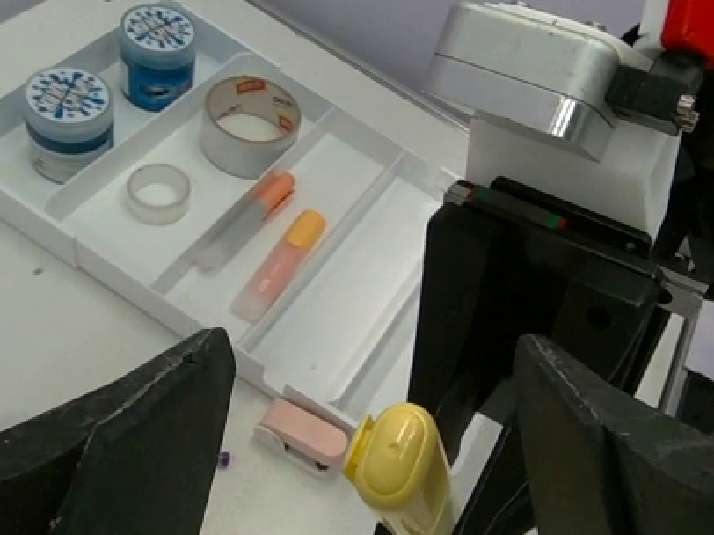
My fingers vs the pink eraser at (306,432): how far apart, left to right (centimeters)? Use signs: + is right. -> -5.6
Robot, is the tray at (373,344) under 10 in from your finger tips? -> Nope.
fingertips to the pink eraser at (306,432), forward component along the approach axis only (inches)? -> 5.2
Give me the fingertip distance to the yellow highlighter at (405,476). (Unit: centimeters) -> 3.2
